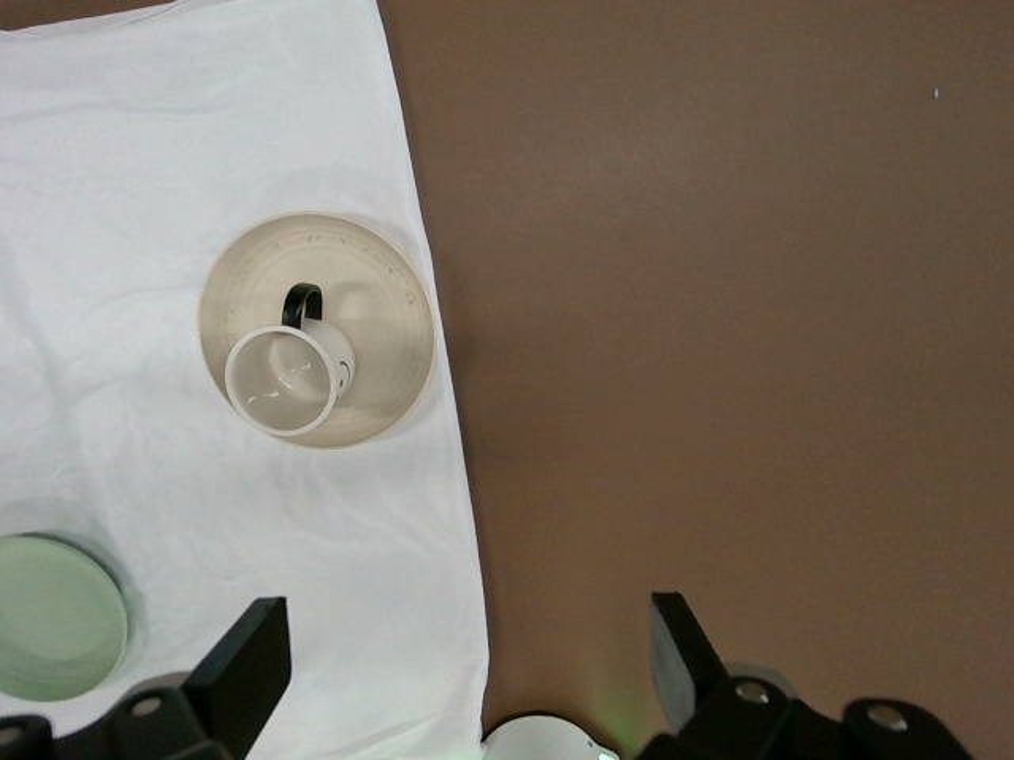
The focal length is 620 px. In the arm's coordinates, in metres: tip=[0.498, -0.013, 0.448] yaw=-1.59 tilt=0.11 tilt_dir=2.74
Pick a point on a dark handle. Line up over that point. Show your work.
Dark handle: pixel (304, 301)
Where the gripper would land: (513, 346)
Gap right in the image ≈ -0.178 m
Gap up in the image ≈ 0.051 m
Image right, in the arm's axes = (cos(yaw), sin(yaw)) = (cos(-1.59), sin(-1.59)) = (-0.019, -1.000)
Image up, in the arm's axes = (-sin(yaw), cos(yaw)) = (1.000, -0.019)
Move = gap right · image right + gap up · image up = -0.178 · (-0.019, -1.000) + 0.051 · (1.000, -0.019) = (0.054, 0.177) m
Goal = tip + move = (0.498, -0.013) + (0.054, 0.177) = (0.552, 0.164) m
Distance to move = √(0.054² + 0.177²) = 0.185 m
Lined up already (within 0.02 m)? 0.185 ≥ 0.02, so no
